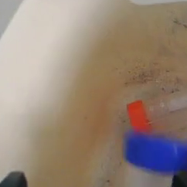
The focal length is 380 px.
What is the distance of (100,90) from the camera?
313mm

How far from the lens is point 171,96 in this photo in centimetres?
30.5

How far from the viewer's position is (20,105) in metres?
0.252

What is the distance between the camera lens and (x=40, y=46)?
0.266 metres

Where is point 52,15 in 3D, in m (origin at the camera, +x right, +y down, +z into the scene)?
(-0.029, -0.055, 0.268)

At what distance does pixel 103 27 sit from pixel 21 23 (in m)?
0.068

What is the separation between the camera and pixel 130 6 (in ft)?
0.925

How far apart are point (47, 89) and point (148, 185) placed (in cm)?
10.1

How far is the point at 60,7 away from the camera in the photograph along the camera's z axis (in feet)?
0.888

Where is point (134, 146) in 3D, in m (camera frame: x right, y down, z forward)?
(0.031, 0.040, 0.285)

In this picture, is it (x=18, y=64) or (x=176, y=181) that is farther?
(x=18, y=64)

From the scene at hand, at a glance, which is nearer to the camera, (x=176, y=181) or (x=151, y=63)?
(x=176, y=181)

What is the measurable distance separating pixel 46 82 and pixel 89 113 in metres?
0.056

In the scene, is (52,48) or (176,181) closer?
(176,181)

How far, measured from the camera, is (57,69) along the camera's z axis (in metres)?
0.273

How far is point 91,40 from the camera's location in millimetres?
296

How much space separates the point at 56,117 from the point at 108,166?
0.057m

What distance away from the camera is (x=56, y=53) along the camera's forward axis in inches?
10.89

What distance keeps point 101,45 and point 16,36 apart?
0.078 m

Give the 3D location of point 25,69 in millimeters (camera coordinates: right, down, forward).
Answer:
(-45, -16, 255)
